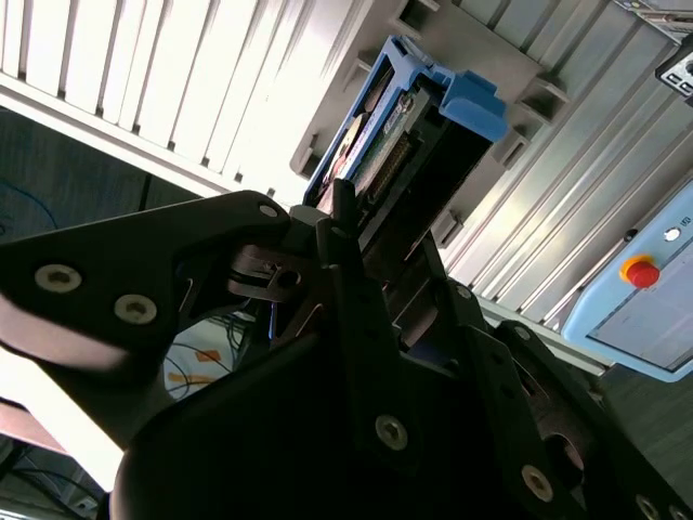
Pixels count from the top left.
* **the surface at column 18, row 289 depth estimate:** 6.6 centimeters.
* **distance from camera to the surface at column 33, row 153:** 134.1 centimeters.
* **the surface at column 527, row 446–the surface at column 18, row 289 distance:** 8.9 centimeters.
